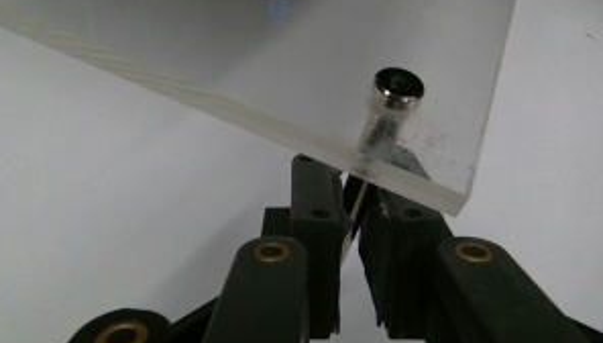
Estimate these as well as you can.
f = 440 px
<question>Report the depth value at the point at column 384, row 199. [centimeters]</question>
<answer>8.6</answer>
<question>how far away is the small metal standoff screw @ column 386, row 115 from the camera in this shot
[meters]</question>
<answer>0.090</answer>
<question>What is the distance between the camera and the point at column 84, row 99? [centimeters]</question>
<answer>15.4</answer>
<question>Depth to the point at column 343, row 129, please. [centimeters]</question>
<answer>14.7</answer>
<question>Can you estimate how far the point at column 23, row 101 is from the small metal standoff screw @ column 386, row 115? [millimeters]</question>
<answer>128</answer>
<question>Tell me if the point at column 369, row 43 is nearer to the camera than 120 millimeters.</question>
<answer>no</answer>
